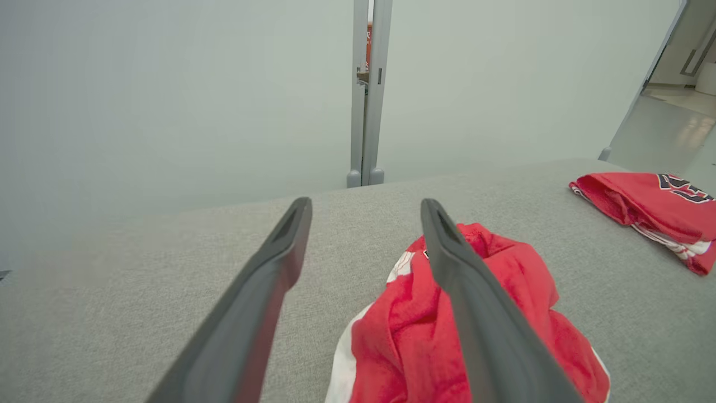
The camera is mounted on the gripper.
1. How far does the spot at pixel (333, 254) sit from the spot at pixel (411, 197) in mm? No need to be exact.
171
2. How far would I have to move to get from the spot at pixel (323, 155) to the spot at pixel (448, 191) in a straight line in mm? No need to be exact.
368
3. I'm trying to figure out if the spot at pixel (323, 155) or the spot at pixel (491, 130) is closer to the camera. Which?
spot at pixel (323, 155)
